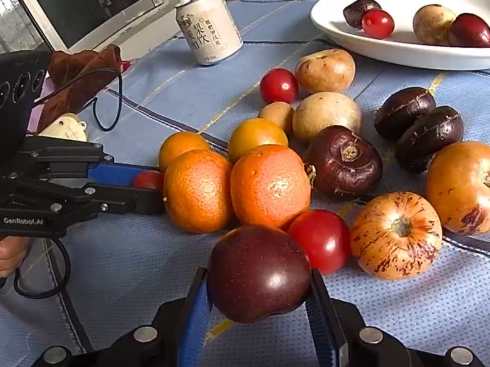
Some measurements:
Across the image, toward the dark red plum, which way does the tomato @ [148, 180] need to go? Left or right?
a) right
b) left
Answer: a
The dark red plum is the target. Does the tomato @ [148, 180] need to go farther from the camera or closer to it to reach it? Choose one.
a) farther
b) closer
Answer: b
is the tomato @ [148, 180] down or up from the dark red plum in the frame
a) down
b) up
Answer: b
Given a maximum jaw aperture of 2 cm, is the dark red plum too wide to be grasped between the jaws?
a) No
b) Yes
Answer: b
